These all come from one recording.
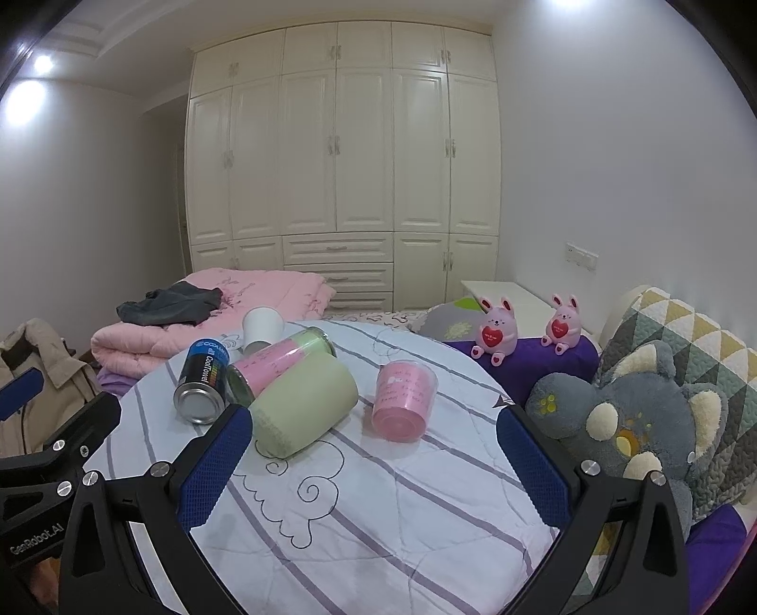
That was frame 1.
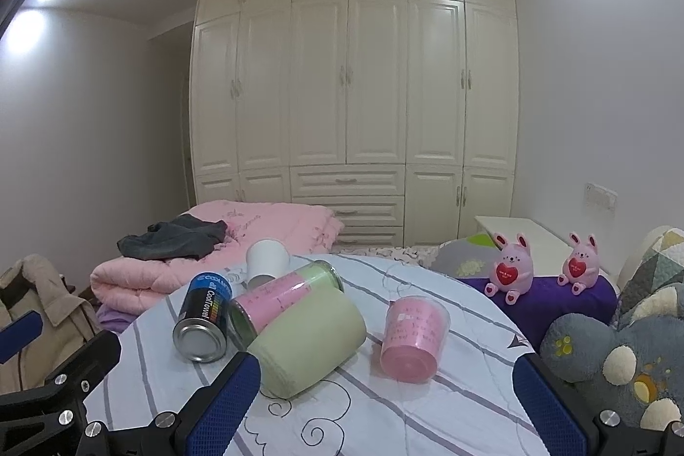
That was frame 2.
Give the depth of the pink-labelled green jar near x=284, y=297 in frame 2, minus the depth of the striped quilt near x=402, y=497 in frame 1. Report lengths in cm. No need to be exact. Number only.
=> 10
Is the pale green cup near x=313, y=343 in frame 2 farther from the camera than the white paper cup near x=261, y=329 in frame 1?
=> Nope
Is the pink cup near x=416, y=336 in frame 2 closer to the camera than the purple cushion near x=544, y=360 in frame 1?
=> Yep
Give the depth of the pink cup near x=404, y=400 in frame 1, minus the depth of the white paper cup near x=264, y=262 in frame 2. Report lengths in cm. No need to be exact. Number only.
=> -13
